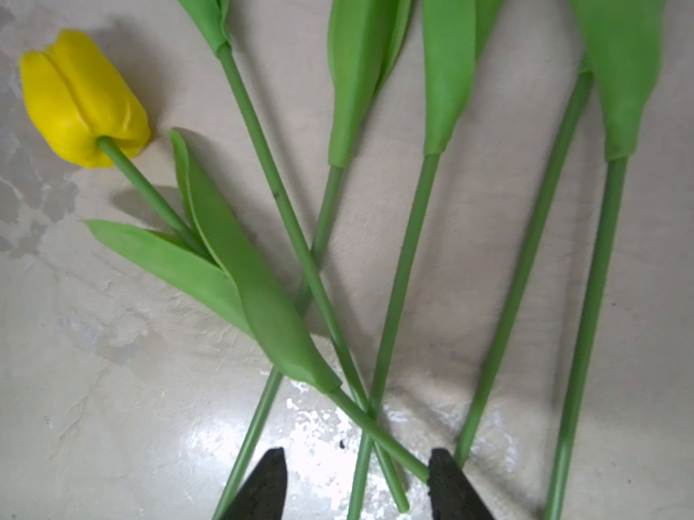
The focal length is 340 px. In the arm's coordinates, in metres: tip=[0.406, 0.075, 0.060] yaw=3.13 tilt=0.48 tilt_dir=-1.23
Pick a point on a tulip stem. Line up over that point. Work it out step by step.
Tulip stem: at (309, 270)
Going straight down, the gripper lands at: (367, 427)
Error right in the picture ≈ -0.024 m
Error up in the picture ≈ 0.053 m
Picture right, in the arm's axes = (cos(yaw), sin(yaw)) = (cos(3.13), sin(3.13)) = (-1.000, 0.012)
Picture up, in the arm's axes = (-sin(yaw), cos(yaw)) = (-0.012, -1.000)
Move = error right × picture right + error up × picture up = -0.024 × (-1.000, 0.012) + 0.053 × (-0.012, -1.000) = (0.023, -0.053) m
New position = tip + move = (0.406, 0.075) + (0.023, -0.053) = (0.429, 0.022) m
Length of the move = √(0.023² + (-0.053)²) = 0.058 m
Lined up before moving (within 0.02 m)? 0.058 ≥ 0.02, so no
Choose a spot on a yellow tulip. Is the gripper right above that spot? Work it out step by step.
Yellow tulip: at (82, 103)
Going straight down, the gripper lands at: (367, 427)
Error right in the picture ≈ -0.098 m
Error up in the picture ≈ 0.107 m
Picture right, in the arm's axes = (cos(yaw), sin(yaw)) = (cos(3.13), sin(3.13)) = (-1.000, 0.012)
Picture up, in the arm's axes = (-sin(yaw), cos(yaw)) = (-0.012, -1.000)
Move = error right × picture right + error up × picture up = -0.098 × (-1.000, 0.012) + 0.107 × (-0.012, -1.000) = (0.097, -0.108) m
New position = tip + move = (0.406, 0.075) + (0.097, -0.108) = (0.503, -0.033) m
Length of the move = √(0.097² + (-0.108)²) = 0.145 m
Lined up (within 0.02 m)? 0.145 ≥ 0.02, so no
